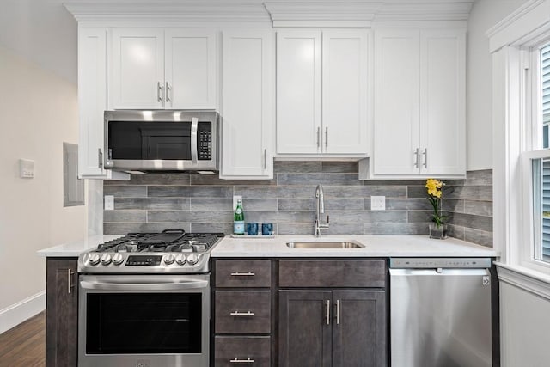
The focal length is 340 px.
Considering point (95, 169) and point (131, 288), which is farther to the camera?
point (95, 169)

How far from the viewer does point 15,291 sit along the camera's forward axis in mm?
3453

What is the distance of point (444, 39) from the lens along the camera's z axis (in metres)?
2.46

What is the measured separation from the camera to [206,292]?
2047 millimetres

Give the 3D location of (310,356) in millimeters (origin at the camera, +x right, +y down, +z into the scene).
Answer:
(217, 1051, 2084)

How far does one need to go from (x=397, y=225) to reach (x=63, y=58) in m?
3.24

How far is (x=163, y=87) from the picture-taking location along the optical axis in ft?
8.00

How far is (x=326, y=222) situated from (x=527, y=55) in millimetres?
1671

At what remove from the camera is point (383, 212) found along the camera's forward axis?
278 centimetres

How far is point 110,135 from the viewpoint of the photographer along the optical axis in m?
2.29

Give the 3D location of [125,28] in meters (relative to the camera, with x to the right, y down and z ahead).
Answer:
(-1.07, -1.10, 2.45)

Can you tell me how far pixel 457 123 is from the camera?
8.07 ft

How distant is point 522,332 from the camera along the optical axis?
6.18 ft

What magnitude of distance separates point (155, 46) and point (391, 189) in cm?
209

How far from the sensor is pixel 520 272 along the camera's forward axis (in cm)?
188

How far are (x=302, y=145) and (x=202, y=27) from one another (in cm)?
111

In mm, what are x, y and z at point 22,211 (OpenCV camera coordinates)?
(-2628, 287, 3570)

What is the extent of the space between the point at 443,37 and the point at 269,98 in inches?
52.1

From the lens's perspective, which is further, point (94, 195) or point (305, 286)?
point (94, 195)

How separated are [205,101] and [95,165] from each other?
911mm

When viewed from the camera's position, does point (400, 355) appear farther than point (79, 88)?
No
